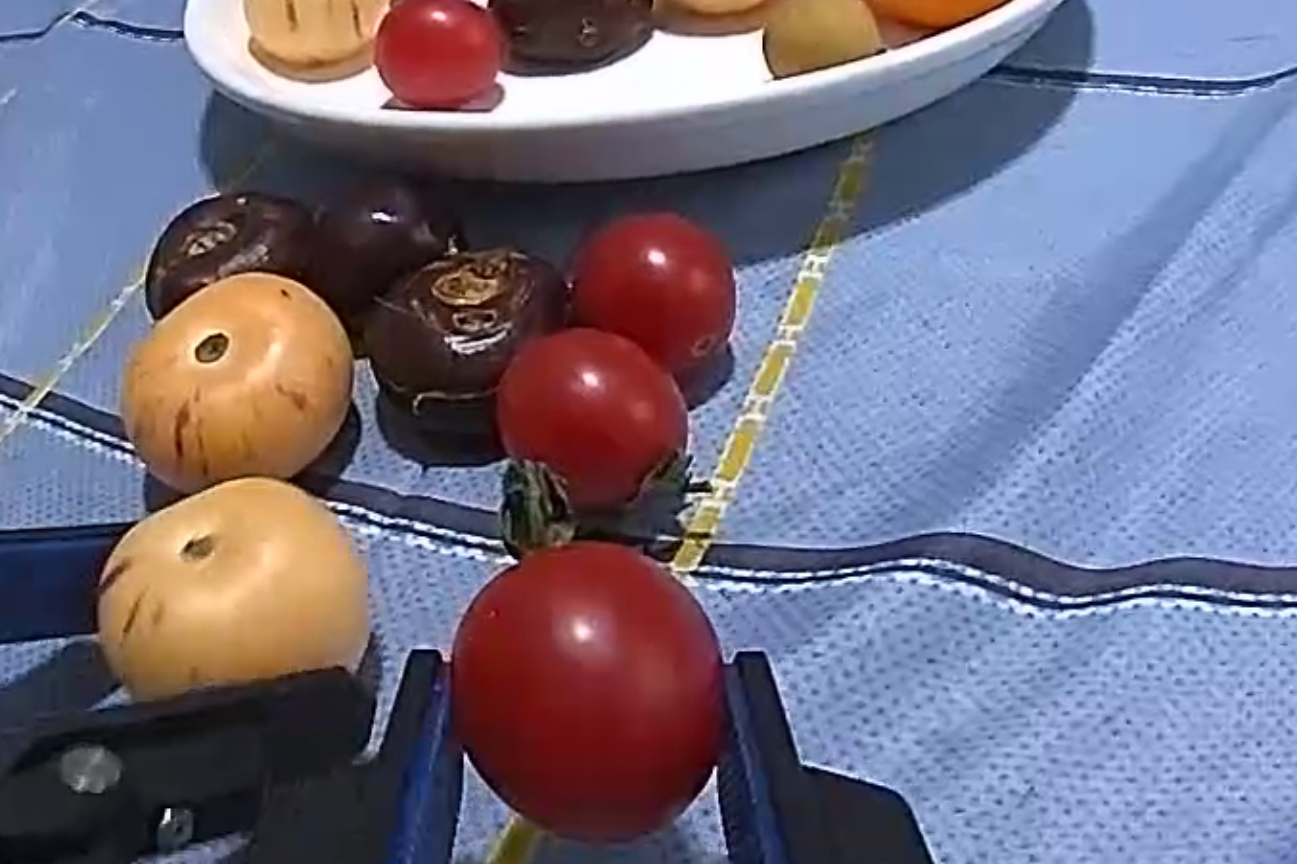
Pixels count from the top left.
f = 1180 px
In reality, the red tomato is 26 millimeters wide.
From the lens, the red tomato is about 106 millimeters away.
